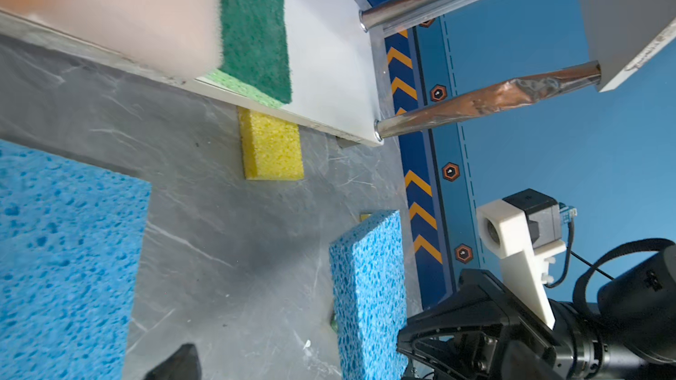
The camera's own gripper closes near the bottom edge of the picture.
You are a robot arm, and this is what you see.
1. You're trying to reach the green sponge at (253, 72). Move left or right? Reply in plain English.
Easy: left.
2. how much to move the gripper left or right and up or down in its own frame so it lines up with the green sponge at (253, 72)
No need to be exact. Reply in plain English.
It's 6 cm left and 6 cm up in the gripper's frame.
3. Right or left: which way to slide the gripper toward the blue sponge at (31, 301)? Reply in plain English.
Left for the blue sponge at (31, 301).
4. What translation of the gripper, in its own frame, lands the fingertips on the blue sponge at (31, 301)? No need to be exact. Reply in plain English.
In the gripper's own frame, the offset from the fingertips to the blue sponge at (31, 301) is 15 cm left, 2 cm down and 5 cm forward.
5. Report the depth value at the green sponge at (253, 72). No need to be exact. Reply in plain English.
I'd say 20 cm.
